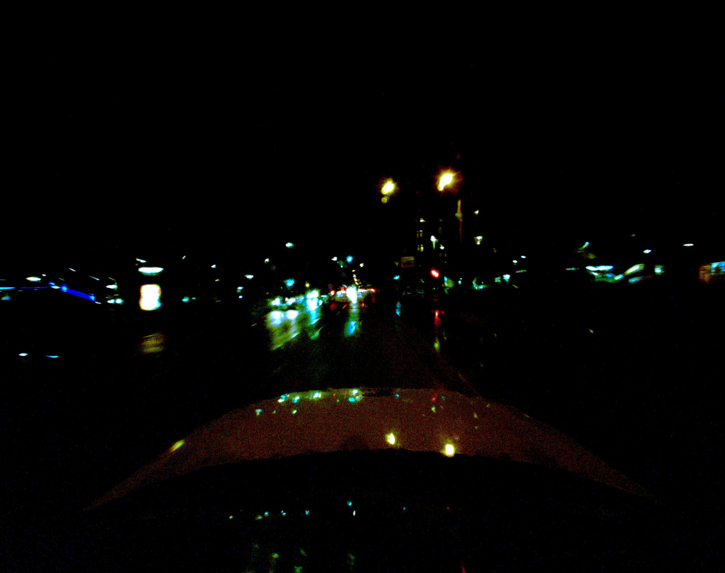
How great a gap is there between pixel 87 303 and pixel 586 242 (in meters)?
76.9

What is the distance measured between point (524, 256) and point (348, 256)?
4384 cm

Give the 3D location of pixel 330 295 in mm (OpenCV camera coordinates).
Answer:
(-3788, 1075, 27549)

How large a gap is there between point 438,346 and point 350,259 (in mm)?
32329

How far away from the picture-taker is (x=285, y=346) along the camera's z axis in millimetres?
6961

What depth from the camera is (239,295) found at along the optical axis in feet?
128

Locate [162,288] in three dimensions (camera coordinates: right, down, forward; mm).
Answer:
(-14767, 290, 19496)

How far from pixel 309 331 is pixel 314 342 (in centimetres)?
179

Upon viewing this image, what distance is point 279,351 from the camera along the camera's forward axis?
651 centimetres

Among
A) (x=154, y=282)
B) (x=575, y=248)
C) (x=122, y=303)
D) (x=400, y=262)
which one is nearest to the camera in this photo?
(x=154, y=282)

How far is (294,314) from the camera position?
23.2m

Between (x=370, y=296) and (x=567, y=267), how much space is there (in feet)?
150

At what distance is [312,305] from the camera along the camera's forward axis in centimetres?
2728

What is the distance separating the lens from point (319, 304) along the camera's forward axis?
27439 mm

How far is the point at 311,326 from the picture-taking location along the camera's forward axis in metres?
10.6

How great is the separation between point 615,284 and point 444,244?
3356cm

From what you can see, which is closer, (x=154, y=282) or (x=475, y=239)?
(x=154, y=282)

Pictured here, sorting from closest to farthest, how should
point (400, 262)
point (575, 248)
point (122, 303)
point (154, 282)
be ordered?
1. point (154, 282)
2. point (400, 262)
3. point (122, 303)
4. point (575, 248)

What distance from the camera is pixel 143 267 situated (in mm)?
21797

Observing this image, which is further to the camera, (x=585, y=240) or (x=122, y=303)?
(x=585, y=240)

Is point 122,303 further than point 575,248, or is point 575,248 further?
point 575,248

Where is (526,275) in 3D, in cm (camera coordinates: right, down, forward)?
(3986, -239, 6812)

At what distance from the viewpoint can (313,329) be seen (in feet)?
31.9
